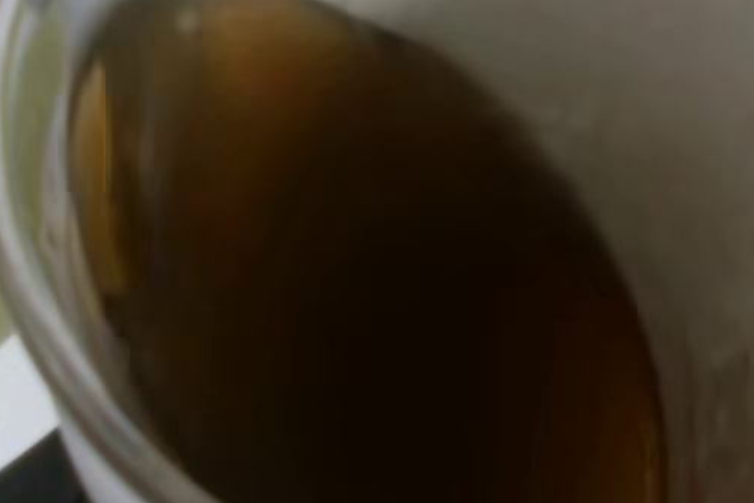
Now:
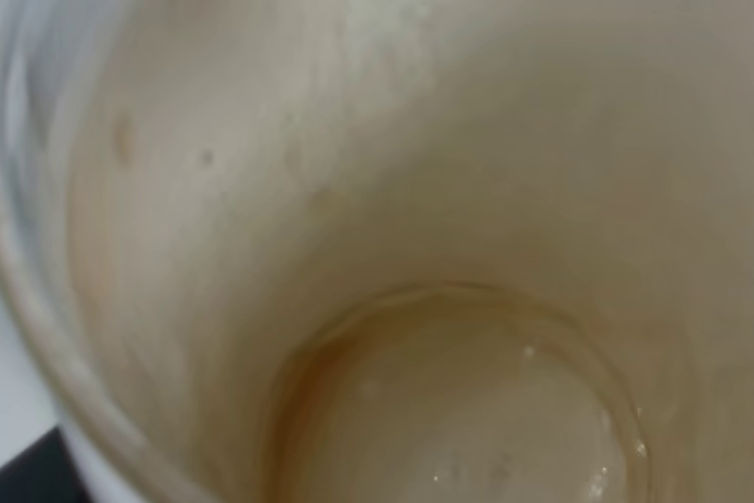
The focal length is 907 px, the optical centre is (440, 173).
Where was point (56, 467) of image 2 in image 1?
on the gripper
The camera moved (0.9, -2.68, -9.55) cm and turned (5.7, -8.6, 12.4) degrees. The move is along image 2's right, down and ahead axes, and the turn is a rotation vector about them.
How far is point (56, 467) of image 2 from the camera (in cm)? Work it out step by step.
Same point in image 1: it moves with the camera, so can't triangulate
Estimated depth ≈ 9.1 cm
